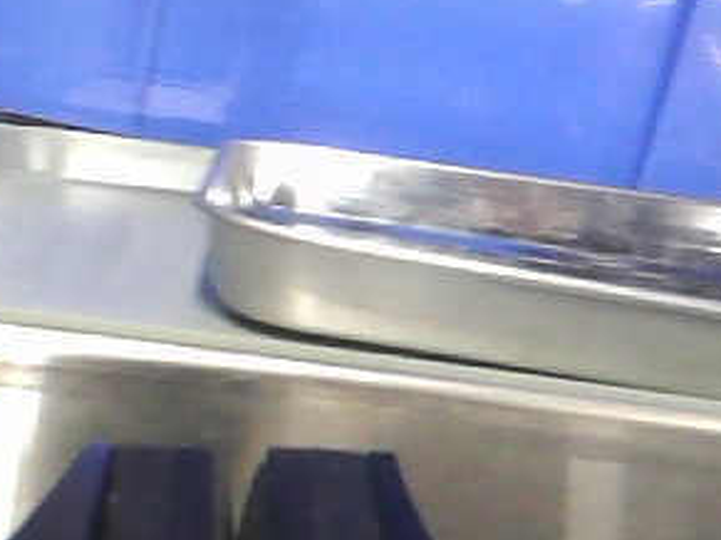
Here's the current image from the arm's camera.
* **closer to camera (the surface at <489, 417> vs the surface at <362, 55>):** the surface at <489, 417>
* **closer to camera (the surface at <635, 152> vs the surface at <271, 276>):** the surface at <271, 276>
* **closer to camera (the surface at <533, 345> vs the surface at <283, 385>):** the surface at <283, 385>
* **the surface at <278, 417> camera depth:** 20 cm
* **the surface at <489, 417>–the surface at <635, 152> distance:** 31 cm
